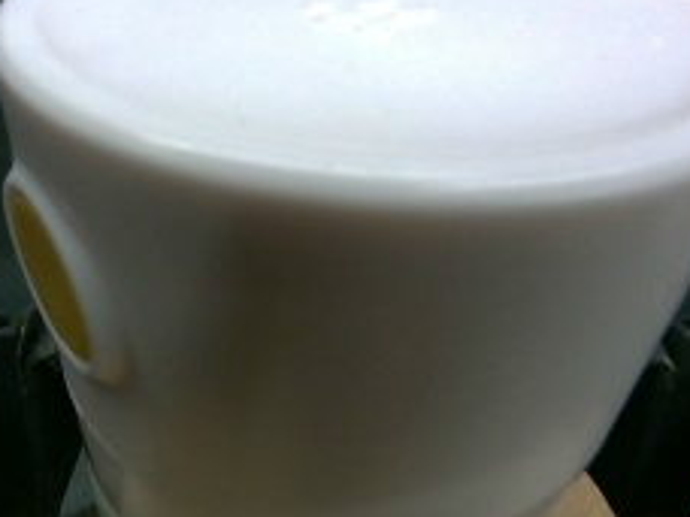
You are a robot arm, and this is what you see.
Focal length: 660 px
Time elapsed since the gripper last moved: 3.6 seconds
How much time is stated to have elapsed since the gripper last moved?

3.6 seconds

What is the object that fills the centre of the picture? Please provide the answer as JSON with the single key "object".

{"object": "white, rounded, container-like object"}

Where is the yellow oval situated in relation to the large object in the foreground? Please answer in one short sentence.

The yellow oval is on the left side of the large object.

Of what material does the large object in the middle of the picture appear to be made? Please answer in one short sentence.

It appears to be made of smooth, glossy plastic.

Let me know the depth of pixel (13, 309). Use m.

I'd say 0.075m.

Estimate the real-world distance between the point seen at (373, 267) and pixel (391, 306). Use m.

Somewhere around 0.004m.

